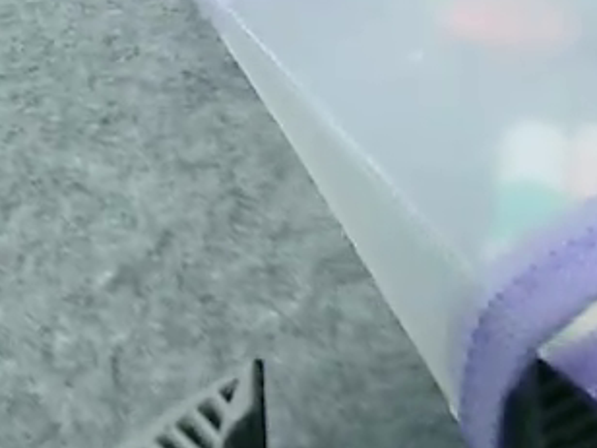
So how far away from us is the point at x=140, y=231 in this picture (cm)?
24 cm.

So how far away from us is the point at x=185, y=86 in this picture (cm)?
27 cm.

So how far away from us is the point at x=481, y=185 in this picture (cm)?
21 cm.

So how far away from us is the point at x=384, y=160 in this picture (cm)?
21 cm.

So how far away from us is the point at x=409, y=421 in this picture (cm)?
20 cm.

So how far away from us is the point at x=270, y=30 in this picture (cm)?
25 cm.

